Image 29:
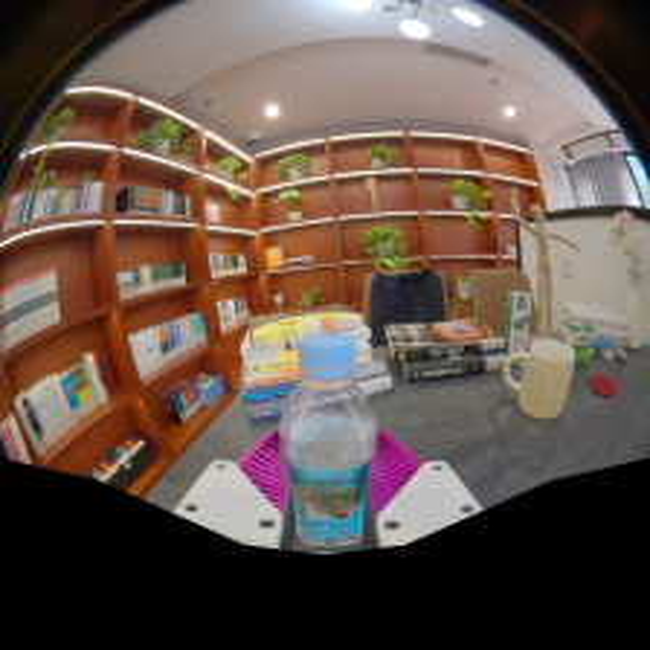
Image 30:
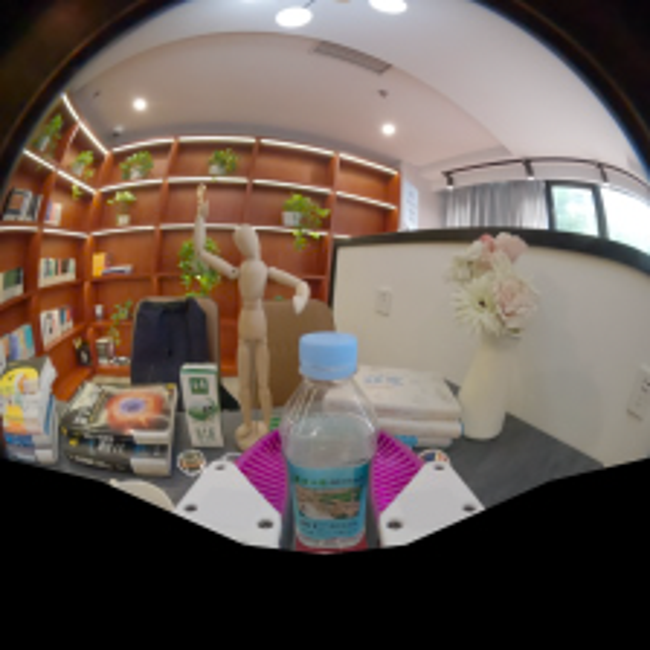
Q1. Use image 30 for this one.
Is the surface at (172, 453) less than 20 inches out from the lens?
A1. yes

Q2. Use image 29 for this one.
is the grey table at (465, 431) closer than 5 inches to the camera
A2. no

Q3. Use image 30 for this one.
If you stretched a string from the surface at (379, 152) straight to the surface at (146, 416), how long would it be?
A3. 113 inches

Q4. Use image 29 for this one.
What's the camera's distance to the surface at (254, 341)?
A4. 17 inches

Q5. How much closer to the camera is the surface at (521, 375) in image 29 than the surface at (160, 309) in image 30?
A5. 18 inches

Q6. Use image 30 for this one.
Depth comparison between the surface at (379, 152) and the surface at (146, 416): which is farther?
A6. the surface at (379, 152)

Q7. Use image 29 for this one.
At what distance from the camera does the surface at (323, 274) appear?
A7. 100 inches

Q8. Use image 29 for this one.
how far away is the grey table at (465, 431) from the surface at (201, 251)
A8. 73 inches

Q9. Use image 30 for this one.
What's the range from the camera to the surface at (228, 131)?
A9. 65 inches

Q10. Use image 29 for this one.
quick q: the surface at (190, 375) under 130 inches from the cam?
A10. yes

